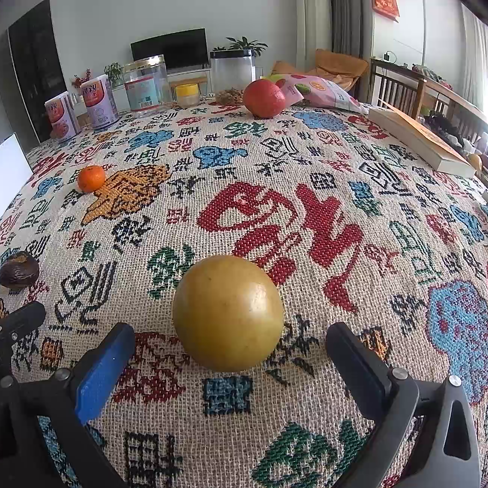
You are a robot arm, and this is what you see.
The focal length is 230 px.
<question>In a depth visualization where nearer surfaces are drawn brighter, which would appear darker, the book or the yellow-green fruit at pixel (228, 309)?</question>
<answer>the book</answer>
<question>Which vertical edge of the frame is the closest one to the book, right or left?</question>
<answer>right</answer>
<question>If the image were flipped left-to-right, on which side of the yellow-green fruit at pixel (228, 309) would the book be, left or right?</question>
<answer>left</answer>
